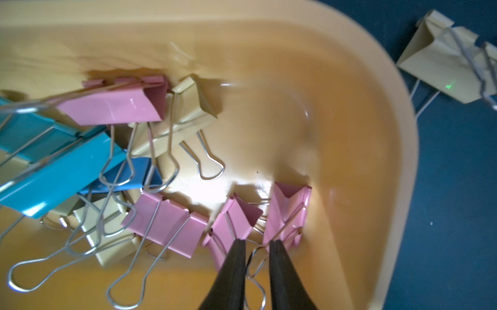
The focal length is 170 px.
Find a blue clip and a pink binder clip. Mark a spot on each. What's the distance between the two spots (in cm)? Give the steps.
Blue clip: pixel (142, 163), depth ≈ 11.5 cm
Pink binder clip: pixel (287, 215), depth ≈ 12.0 cm
Difference in the image plane ≈ 10.3 cm
Depth difference = 12.0 − 11.5 = 0.5 cm
Straight-line distance = √(difference in the image plane² + depth difference²) = √(10.3² + 0.5²) = 10.3 cm
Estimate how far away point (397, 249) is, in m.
0.068
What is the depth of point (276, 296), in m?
0.064
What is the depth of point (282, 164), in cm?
12.7
